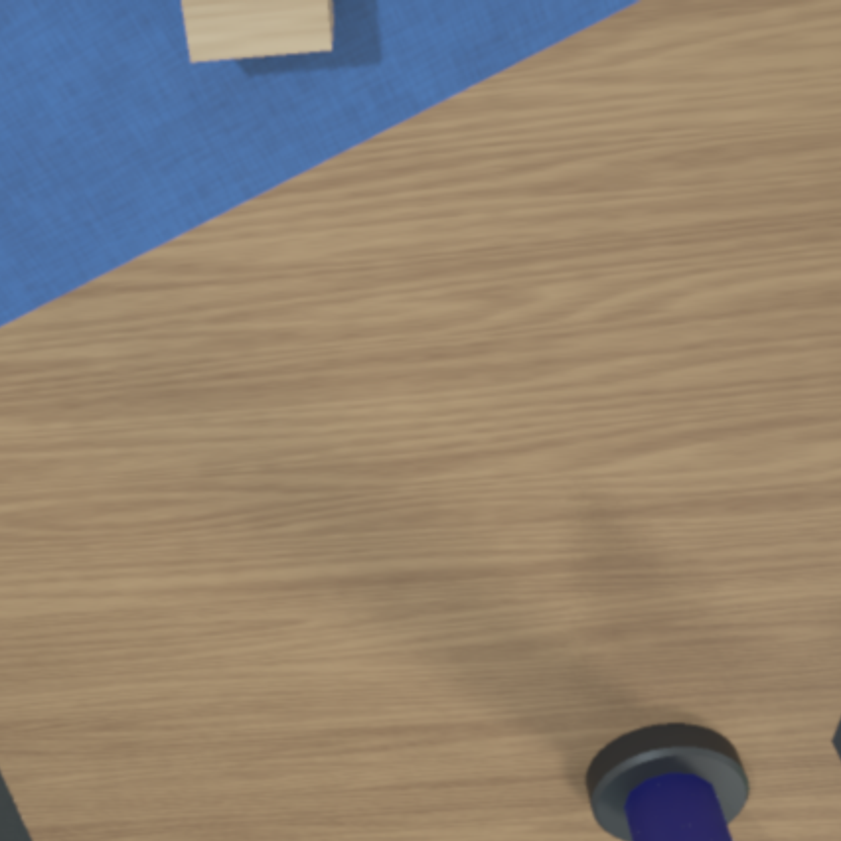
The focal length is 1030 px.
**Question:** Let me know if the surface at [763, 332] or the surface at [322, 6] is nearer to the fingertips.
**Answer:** the surface at [322, 6]

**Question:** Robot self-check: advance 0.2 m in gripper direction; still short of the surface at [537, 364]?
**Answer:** yes

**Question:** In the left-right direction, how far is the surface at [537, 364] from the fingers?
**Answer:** 0.091 m right

